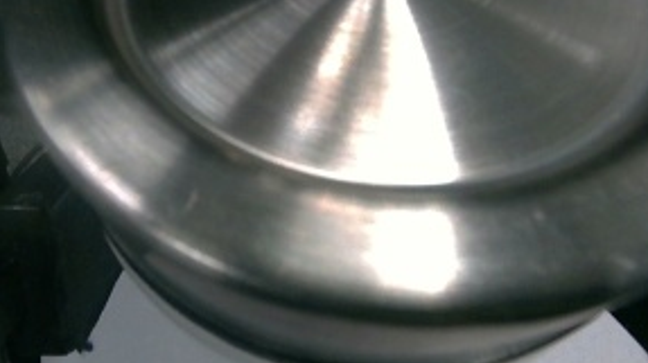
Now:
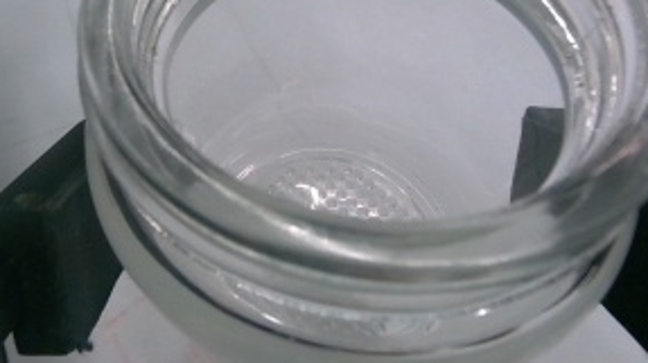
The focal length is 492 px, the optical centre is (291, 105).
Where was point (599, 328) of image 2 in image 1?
out of view
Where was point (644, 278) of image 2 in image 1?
on the gripper
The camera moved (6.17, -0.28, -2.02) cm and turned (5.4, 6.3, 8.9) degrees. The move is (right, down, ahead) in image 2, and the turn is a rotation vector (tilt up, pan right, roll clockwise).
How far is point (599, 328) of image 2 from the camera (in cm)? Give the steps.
In image 1: out of view, so can't triangulate
Estimated depth ≈ 18.5 cm
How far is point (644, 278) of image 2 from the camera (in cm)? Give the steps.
In image 1: it moves with the camera, so can't triangulate
Estimated depth ≈ 7.4 cm
